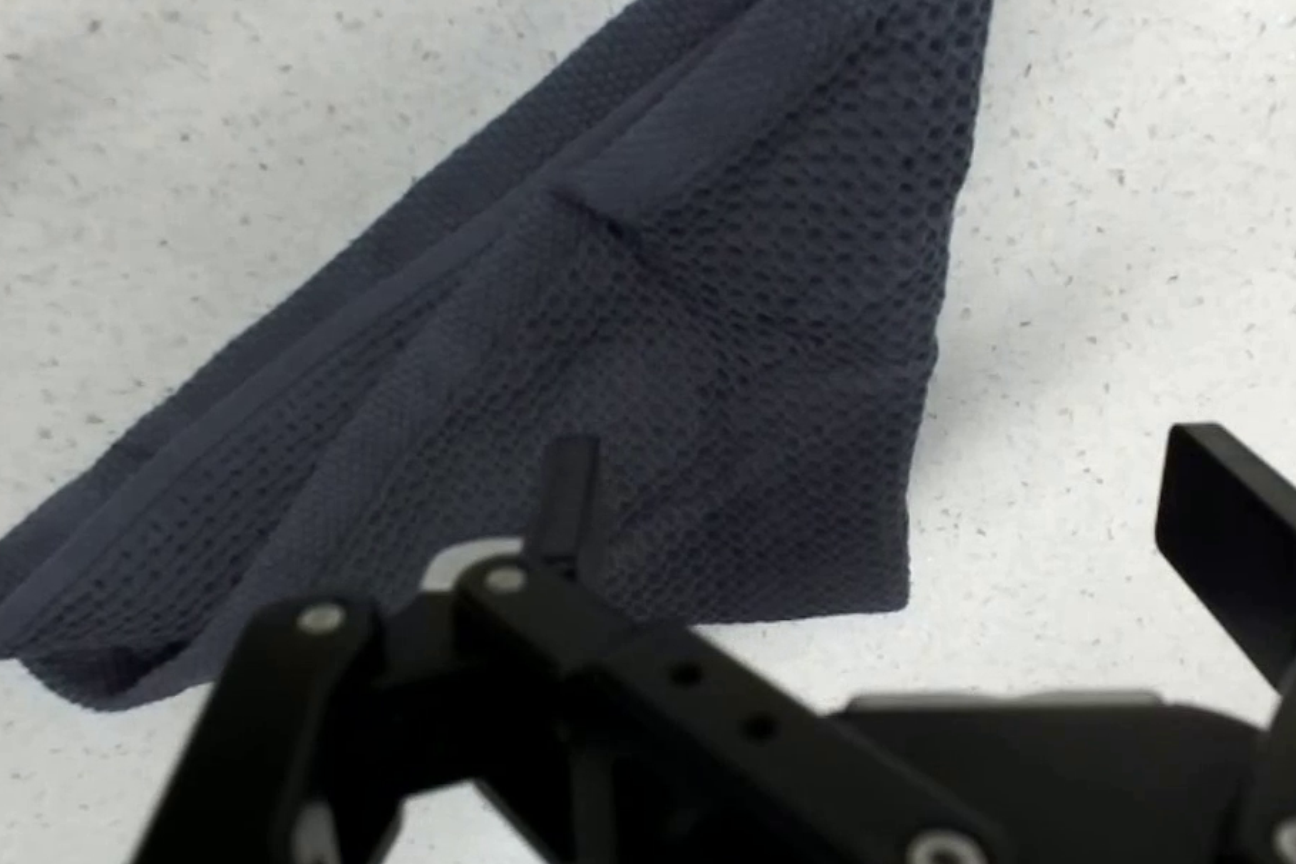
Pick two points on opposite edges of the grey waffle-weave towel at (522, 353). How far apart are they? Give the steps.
Actual size: about 14.4 cm
Opposite edges: (398, 202), (742, 619)
Apparent size = sqrt((742 - 398)^2 + (619 - 202)^2) = 541 px
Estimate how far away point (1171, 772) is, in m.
0.08
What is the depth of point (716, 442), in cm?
26.0
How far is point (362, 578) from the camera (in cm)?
26.6
